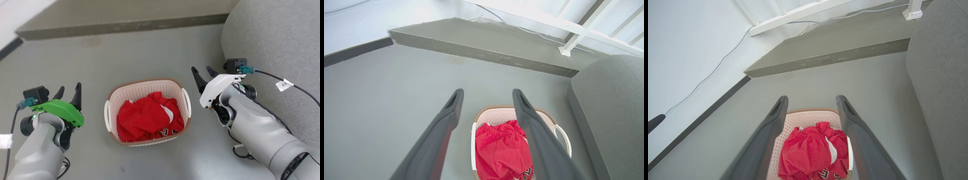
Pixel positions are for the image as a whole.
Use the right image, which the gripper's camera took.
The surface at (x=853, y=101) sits 46cm from the camera.
